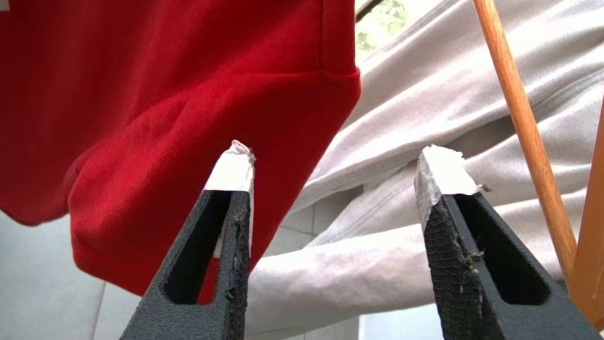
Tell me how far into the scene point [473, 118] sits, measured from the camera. It's 44.0 centimetres away.
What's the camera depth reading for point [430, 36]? Somewhere near 52.9 centimetres.
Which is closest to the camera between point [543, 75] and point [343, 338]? point [543, 75]
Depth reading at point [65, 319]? Approximately 103.5 centimetres.
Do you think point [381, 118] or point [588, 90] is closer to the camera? It looks like point [588, 90] is nearer.
